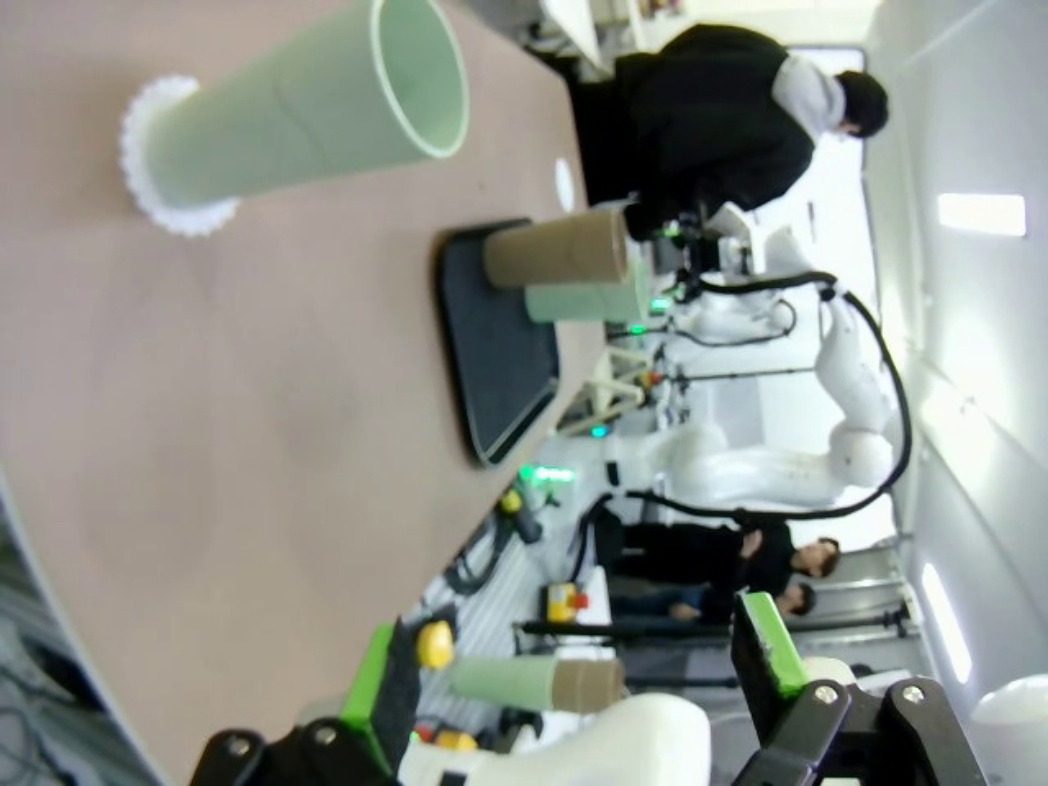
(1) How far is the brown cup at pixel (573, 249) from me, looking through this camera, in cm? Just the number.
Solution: 55.9
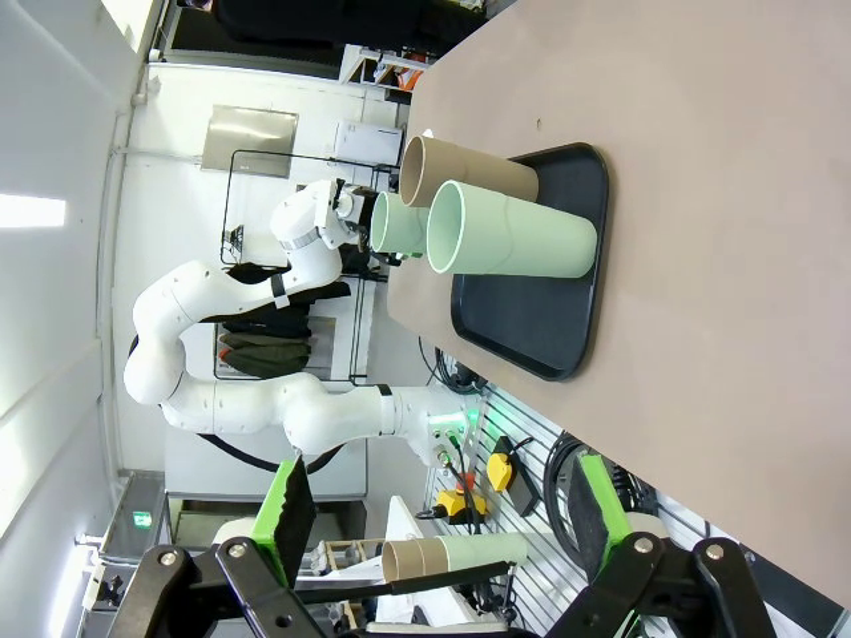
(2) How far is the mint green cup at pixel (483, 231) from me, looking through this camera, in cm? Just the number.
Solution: 40.9
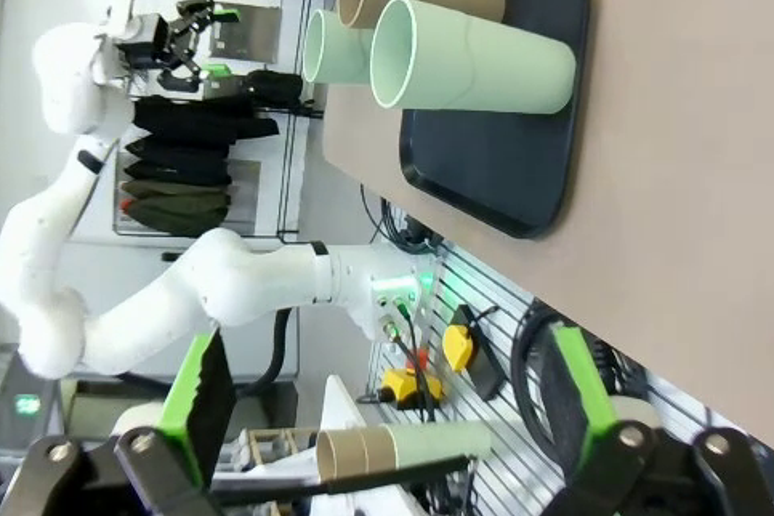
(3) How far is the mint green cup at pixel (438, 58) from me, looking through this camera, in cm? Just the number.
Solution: 40.9
